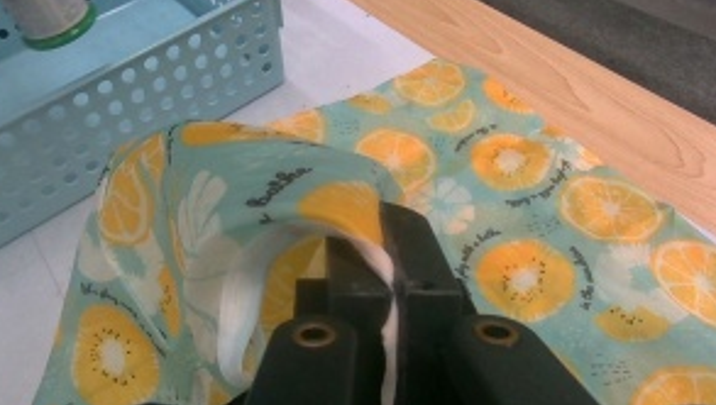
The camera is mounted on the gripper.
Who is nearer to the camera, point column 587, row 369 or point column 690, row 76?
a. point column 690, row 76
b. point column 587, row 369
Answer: b.
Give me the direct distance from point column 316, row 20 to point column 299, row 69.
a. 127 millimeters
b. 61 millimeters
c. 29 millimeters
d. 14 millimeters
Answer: b.
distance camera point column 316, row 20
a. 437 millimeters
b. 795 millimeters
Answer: a.
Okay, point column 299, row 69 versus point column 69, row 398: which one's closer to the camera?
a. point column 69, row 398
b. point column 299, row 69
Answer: a.
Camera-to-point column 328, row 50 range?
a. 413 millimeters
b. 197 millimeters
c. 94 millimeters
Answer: a.
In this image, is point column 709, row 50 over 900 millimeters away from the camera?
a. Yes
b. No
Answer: a.
